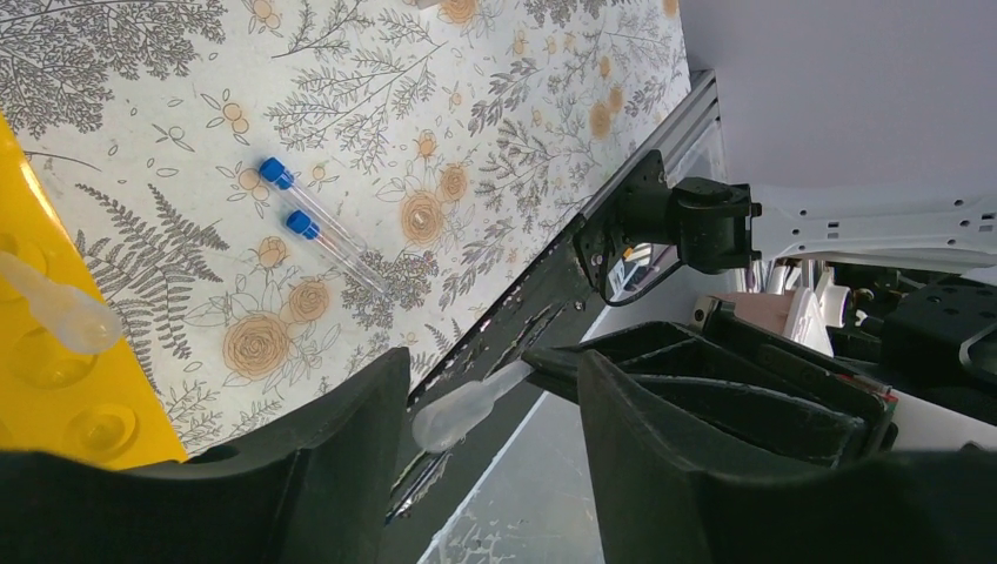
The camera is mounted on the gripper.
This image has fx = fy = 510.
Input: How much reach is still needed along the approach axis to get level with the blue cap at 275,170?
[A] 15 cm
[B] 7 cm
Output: A
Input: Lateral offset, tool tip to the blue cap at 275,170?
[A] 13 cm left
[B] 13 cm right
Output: A
